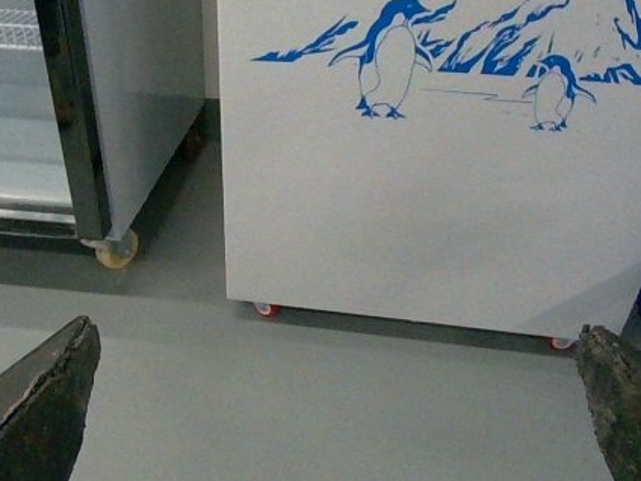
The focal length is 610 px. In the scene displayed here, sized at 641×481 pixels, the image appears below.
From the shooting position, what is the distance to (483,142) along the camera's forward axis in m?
0.645

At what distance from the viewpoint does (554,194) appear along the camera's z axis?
67.0 centimetres

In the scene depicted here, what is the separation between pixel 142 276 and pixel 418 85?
508 mm

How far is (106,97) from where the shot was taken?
2.346ft

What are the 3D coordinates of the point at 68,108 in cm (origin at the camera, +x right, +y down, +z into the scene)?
(-29.2, -15.3, 67.6)

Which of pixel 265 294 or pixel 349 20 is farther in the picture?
pixel 265 294

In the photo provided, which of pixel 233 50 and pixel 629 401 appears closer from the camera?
pixel 629 401

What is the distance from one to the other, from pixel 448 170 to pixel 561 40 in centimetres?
16.9

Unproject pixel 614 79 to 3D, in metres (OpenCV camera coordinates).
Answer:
(0.286, -0.157, 0.596)

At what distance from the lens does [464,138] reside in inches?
25.38

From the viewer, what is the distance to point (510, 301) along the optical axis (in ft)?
2.465

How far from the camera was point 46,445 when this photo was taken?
0.081 m

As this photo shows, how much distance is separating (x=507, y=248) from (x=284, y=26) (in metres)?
0.356

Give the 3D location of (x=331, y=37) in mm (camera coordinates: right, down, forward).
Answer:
(11, -204, 600)

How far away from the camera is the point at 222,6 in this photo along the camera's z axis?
0.593 metres

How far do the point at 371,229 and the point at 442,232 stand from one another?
8.2 centimetres

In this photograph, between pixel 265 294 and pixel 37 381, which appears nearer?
pixel 37 381

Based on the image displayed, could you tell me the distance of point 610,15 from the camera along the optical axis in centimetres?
56.5

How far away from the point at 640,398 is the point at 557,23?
564mm

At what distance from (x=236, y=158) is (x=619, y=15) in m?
0.410

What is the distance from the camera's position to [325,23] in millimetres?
592

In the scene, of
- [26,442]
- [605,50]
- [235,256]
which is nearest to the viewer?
[26,442]

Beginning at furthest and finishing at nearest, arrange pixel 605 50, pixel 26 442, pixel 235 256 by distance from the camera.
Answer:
1. pixel 235 256
2. pixel 605 50
3. pixel 26 442
